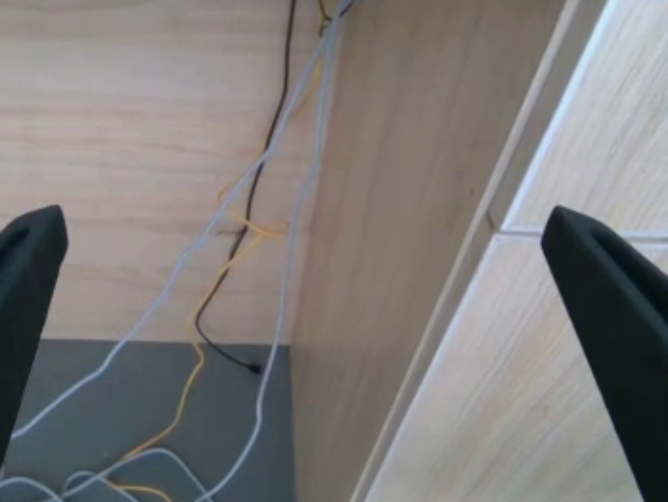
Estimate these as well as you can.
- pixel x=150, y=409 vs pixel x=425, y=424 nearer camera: Pixel x=425, y=424.
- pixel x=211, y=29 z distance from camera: 772mm.
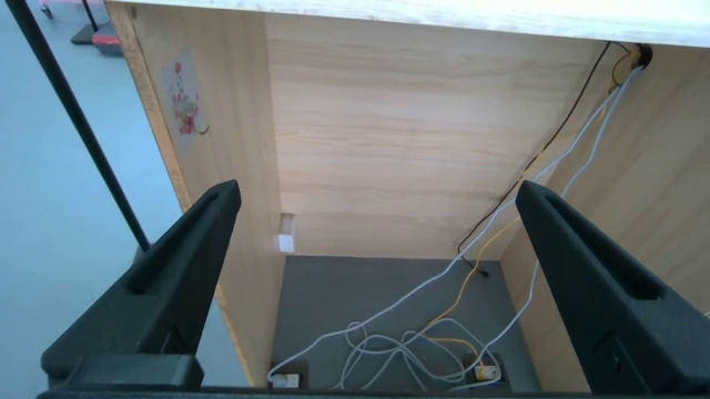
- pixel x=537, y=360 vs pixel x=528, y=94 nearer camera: Pixel x=528, y=94.
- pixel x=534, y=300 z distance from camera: 1093mm.
